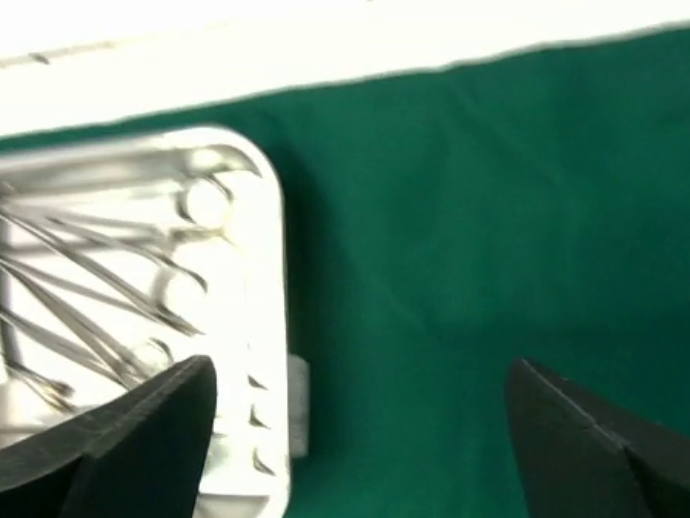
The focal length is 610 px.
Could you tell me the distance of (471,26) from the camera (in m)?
0.255

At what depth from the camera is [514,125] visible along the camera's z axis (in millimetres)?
246

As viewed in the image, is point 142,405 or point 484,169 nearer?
point 142,405

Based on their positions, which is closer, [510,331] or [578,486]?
[578,486]

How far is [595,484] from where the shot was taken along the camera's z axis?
0.086 m

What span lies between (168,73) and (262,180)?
0.083 meters

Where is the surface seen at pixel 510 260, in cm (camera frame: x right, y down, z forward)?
(6.7, 0.1, 24.2)

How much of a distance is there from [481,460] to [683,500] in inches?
7.31

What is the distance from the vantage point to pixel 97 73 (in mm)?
305

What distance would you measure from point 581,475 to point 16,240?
29.7 cm

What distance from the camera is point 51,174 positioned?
0.966 feet

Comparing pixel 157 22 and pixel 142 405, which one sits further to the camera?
pixel 157 22

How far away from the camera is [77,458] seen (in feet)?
0.270

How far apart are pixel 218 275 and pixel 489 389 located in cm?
12.8

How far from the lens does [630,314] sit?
22.7 centimetres

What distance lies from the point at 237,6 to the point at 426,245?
0.144 meters

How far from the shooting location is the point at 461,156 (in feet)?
0.822

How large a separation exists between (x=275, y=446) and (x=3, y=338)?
160 mm

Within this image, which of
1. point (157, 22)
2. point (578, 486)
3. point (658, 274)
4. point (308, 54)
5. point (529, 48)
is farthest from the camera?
point (157, 22)

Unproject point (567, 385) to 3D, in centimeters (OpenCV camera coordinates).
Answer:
(4.3, 2.4, 11.4)

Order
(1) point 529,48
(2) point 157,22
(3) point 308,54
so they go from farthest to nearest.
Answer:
(2) point 157,22 > (3) point 308,54 > (1) point 529,48

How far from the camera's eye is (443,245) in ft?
0.819

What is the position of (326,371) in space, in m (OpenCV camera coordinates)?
(-0.008, 0.048, 0.259)
